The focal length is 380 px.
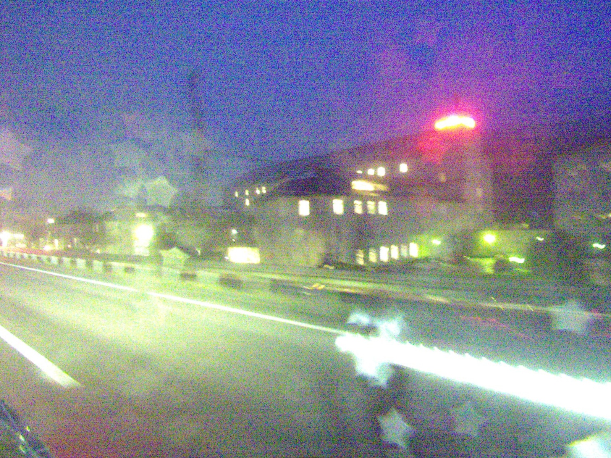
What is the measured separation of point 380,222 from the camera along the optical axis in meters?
57.4

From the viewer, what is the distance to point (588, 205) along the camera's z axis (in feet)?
209

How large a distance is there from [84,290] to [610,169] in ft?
251

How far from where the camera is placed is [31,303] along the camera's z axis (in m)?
8.82

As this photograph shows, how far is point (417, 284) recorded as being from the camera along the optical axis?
6098 mm

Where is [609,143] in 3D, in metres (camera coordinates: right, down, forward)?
(49.80, -13.56, 61.41)

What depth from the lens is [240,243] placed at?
66161 mm

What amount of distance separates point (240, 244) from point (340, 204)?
74.9 ft

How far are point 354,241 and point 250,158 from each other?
112ft

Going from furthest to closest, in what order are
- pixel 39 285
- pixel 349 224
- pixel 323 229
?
pixel 349 224 > pixel 323 229 > pixel 39 285

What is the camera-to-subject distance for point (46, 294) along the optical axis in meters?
10.2

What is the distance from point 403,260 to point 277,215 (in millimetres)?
22591

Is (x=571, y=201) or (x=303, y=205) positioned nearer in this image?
(x=303, y=205)

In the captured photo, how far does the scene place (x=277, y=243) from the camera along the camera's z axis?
5399 cm

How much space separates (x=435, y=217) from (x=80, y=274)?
211ft

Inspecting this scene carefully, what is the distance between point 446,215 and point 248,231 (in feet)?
126

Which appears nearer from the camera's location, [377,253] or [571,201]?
[377,253]

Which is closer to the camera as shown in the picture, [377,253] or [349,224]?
[349,224]

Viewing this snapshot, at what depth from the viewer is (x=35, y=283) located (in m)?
12.5

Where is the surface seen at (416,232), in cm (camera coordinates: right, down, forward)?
(1915, 59, 6526)

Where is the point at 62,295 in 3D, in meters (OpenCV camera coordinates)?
(-6.26, 1.68, 9.93)

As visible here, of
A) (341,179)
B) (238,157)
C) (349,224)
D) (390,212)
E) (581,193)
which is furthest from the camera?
(581,193)

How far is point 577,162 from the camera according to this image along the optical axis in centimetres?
6466
